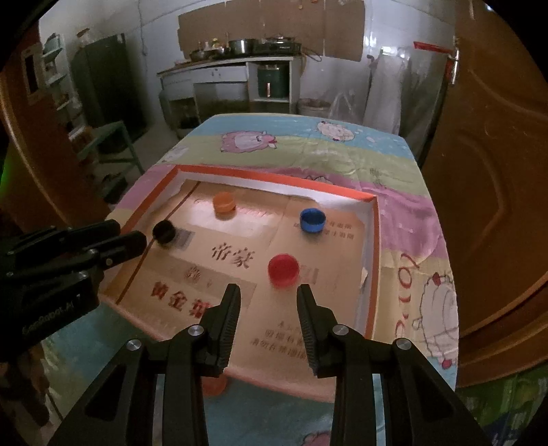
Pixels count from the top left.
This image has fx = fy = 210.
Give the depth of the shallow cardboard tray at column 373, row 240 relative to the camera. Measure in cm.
21.2 cm
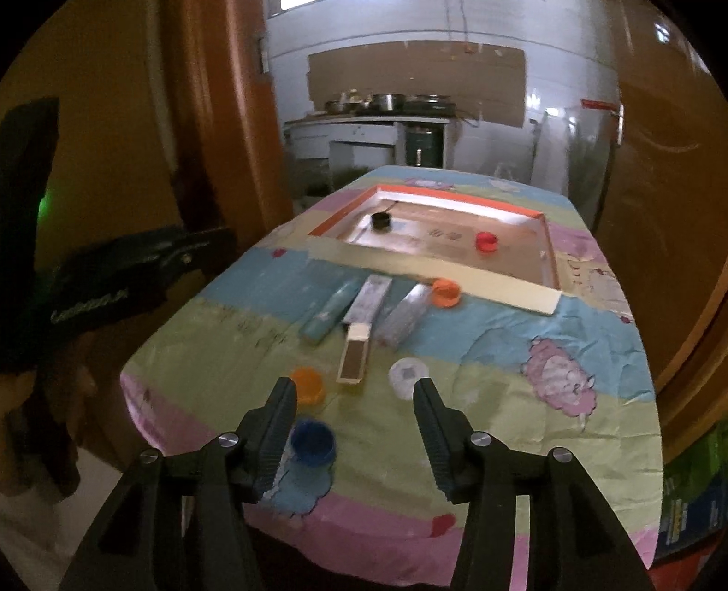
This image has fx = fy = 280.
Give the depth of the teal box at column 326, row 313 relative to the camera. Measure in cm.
26.5 cm
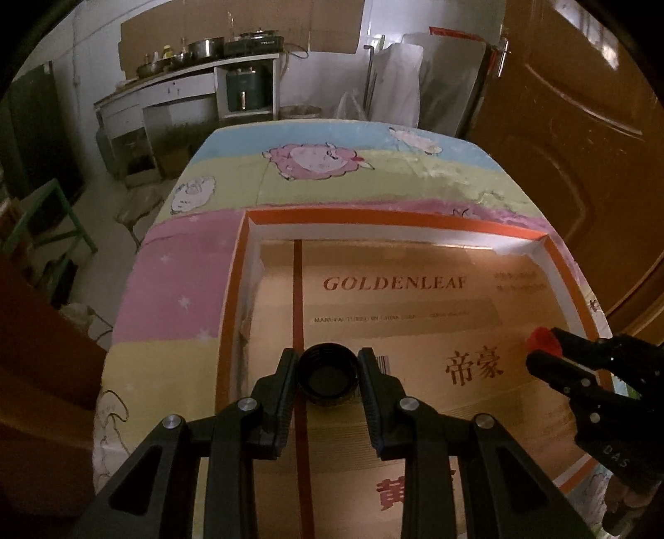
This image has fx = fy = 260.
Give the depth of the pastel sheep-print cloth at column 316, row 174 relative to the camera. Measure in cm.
26.3 cm
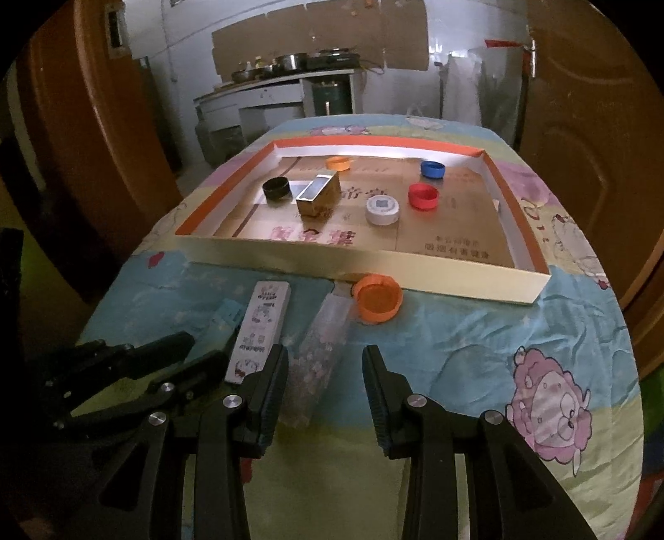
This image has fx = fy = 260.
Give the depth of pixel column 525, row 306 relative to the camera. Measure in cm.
14.6 cm
